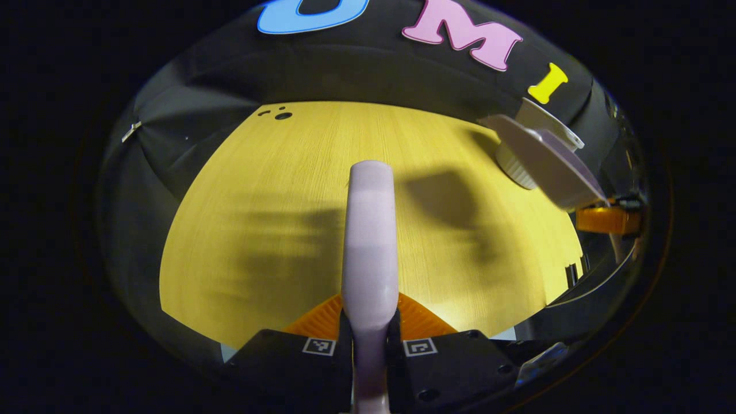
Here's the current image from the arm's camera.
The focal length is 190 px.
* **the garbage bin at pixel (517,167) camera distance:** 34 cm.
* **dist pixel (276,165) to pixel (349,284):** 27 cm.
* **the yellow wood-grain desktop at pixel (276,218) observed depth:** 23 cm.
